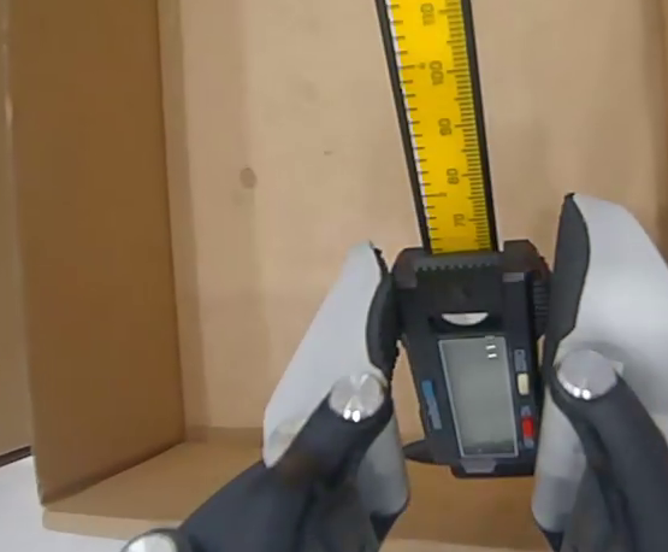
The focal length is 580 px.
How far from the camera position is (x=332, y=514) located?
3.16 inches

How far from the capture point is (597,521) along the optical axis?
0.070 meters

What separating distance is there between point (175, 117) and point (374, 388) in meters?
0.199

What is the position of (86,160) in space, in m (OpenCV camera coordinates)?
(-0.087, -0.042, 0.229)

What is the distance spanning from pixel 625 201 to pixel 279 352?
144mm

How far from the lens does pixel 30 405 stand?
8.17 inches

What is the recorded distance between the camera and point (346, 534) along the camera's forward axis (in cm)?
8.3

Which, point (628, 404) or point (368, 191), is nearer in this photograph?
point (628, 404)

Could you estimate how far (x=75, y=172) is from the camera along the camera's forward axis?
8.86 inches

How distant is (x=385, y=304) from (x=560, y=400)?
0.137ft

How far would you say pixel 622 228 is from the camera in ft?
0.326

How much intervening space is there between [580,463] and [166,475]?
0.181 m

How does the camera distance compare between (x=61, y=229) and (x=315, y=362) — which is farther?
(x=61, y=229)

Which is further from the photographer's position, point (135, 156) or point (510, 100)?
point (135, 156)

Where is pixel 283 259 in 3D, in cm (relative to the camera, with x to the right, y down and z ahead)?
(-1.9, -0.7, 23.8)

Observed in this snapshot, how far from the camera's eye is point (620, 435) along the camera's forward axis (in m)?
0.072

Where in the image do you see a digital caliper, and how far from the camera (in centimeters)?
[478,380], 12.5 centimeters

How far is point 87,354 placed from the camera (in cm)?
22.5
